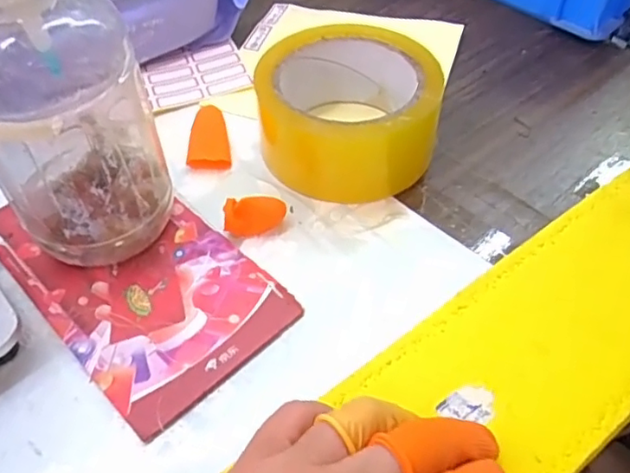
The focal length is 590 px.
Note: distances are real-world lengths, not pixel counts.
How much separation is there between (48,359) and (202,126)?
0.159 meters

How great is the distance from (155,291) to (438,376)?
0.144 m

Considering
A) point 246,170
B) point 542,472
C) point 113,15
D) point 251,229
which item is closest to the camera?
point 542,472

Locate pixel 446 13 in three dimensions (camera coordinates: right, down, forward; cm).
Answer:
(10.2, -17.3, 45.9)

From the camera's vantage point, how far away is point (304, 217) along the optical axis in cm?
32.7

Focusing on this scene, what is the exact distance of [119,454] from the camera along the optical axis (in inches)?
9.63

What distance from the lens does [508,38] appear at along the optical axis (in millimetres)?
435

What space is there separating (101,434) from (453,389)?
5.82 inches

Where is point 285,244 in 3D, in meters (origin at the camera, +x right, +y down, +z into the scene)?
(-0.016, 0.004, 0.314)

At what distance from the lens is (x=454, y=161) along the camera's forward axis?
1.157 feet

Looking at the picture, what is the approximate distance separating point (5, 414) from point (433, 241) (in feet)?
0.718

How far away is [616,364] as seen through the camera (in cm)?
24.3

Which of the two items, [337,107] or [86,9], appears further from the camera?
[337,107]

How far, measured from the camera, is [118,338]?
0.278 meters

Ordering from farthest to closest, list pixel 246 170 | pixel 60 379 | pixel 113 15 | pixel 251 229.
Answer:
pixel 246 170 → pixel 251 229 → pixel 60 379 → pixel 113 15

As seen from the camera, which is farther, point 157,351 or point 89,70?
point 157,351

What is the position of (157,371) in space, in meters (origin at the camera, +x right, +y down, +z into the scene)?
(-0.071, 0.061, 0.267)

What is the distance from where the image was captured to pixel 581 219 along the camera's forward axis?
292mm

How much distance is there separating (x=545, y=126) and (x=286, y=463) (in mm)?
280

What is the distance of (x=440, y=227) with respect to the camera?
0.321 metres

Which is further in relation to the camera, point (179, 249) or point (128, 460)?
point (179, 249)

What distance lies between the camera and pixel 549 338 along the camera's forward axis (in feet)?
0.821

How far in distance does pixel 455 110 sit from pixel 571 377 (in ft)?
0.659
